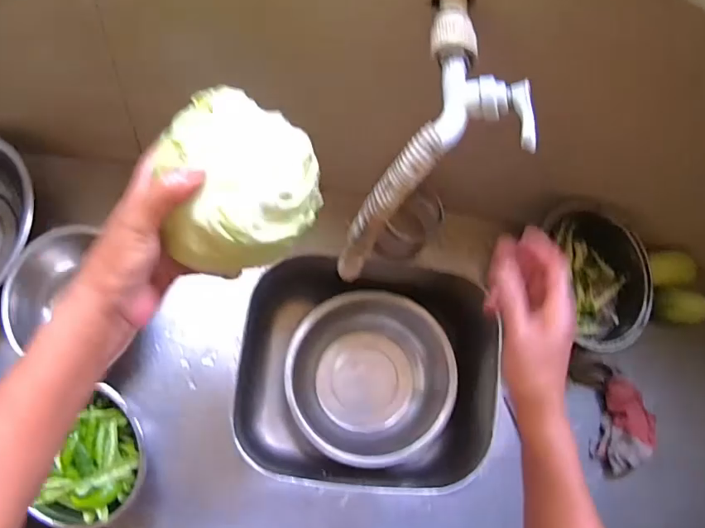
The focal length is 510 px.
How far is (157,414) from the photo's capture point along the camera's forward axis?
614 millimetres

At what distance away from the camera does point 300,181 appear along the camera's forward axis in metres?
0.327

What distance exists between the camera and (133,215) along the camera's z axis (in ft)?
0.967

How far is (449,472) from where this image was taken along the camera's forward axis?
79.6cm

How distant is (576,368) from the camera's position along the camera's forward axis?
2.429ft

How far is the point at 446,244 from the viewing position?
742mm

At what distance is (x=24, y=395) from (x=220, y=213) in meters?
0.175

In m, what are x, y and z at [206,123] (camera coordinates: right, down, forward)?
(-0.091, -0.090, 0.308)

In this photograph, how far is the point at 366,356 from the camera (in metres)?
0.851

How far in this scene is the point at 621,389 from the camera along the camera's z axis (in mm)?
715

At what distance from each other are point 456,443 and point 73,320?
68.9 cm

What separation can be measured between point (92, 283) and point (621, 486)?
2.605 ft

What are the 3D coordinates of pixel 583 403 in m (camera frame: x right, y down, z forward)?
(0.369, 0.214, 0.723)

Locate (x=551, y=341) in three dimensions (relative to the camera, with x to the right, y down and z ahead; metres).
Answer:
(0.160, 0.060, 0.380)

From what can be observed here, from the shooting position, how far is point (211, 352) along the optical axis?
25.14 inches

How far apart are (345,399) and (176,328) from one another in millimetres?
323
